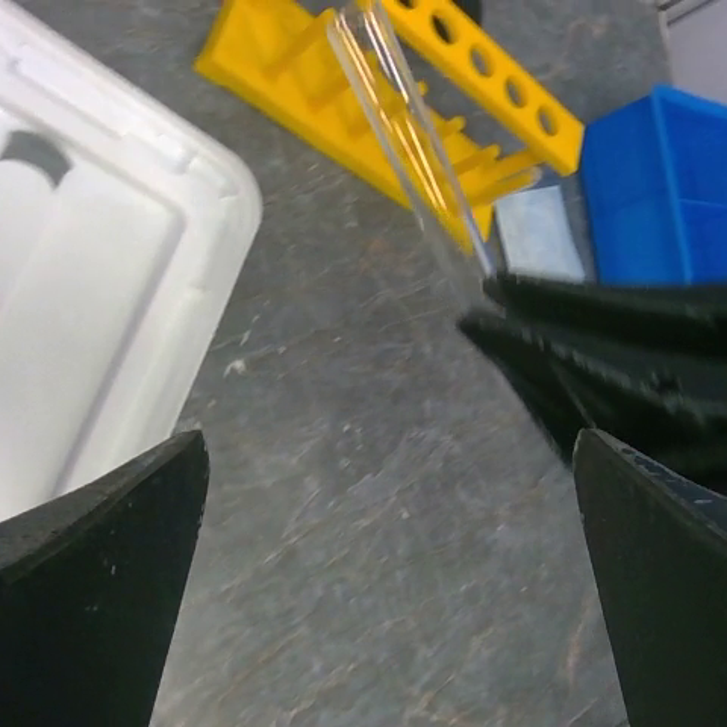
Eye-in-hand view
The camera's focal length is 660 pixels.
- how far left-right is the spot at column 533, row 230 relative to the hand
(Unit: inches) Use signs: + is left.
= -4.7
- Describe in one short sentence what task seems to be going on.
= A clear test tube seems to be being moved into or out of a rack.
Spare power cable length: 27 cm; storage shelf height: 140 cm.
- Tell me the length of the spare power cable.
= 27 cm
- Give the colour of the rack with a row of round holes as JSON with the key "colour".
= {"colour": "yellow"}
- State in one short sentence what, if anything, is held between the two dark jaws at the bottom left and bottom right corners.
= Nothing is held between those two jaws.
